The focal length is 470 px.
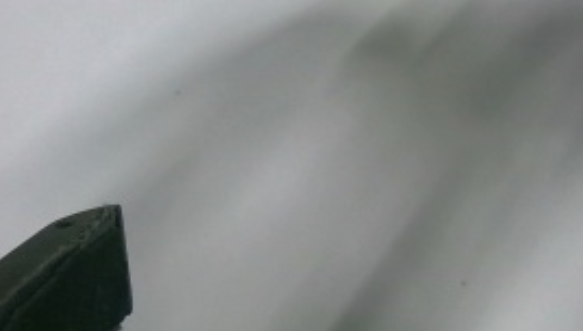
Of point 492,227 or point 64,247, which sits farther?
point 492,227

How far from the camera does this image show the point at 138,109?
18.1 centimetres

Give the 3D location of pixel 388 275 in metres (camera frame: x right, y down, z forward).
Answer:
(0.032, 0.036, 0.151)

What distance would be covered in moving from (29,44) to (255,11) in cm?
9.1

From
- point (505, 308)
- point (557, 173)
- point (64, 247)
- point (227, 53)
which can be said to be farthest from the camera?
point (227, 53)

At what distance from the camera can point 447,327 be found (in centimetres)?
14.3

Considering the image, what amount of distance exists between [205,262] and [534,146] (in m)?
0.128

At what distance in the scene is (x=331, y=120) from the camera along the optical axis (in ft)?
0.586

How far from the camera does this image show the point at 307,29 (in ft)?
0.655

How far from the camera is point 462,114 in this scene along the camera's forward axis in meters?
0.180

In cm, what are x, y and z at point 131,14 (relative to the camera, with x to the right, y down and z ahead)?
(-6.6, -6.3, 20.3)

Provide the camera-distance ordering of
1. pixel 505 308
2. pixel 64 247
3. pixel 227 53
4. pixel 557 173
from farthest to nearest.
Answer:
pixel 227 53 → pixel 557 173 → pixel 505 308 → pixel 64 247

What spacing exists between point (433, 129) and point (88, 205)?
127 millimetres

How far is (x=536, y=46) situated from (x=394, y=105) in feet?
0.232

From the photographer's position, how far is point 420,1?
208mm

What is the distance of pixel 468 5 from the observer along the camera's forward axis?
207 millimetres

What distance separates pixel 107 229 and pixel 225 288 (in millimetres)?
74

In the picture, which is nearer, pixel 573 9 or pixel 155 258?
pixel 155 258

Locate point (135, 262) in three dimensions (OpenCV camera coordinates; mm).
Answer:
(-50, 31, 153)

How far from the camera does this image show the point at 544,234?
0.158 metres

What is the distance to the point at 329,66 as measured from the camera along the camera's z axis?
0.191m

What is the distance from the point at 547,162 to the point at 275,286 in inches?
4.35

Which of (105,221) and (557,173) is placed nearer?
(105,221)
